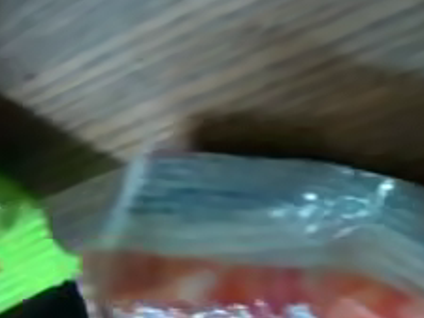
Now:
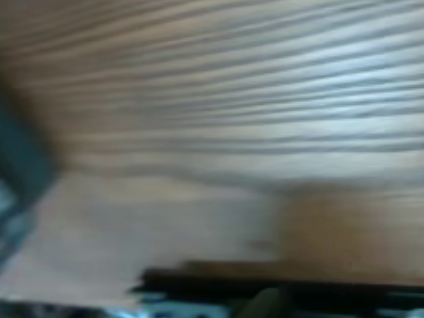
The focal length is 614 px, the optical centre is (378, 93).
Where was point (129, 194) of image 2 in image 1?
out of view
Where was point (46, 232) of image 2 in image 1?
out of view
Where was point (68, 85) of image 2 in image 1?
out of view
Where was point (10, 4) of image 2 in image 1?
out of view
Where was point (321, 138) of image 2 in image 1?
out of view
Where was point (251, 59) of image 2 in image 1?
out of view
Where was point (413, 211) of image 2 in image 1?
out of view
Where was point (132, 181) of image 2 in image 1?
out of view
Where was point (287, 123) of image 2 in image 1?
out of view
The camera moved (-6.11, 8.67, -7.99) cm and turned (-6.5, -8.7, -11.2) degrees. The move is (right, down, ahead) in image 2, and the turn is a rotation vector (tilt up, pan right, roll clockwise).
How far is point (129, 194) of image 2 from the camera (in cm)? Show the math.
Same point in image 1: out of view, so can't triangulate
Estimated depth ~ 44.3 cm
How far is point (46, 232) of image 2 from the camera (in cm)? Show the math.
Same point in image 1: out of view, so can't triangulate
Estimated depth ~ 53.6 cm
